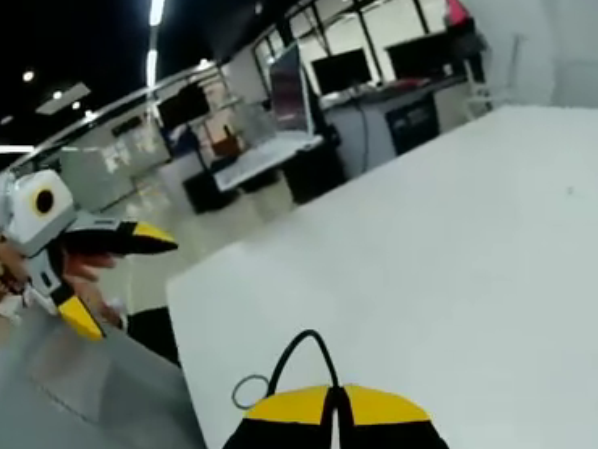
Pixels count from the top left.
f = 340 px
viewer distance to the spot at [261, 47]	210.3 in
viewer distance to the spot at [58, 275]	10.3 in
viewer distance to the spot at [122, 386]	12.1 in
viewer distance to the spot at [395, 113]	83.8 in
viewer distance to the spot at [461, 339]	11.0 in
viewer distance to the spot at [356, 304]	15.3 in
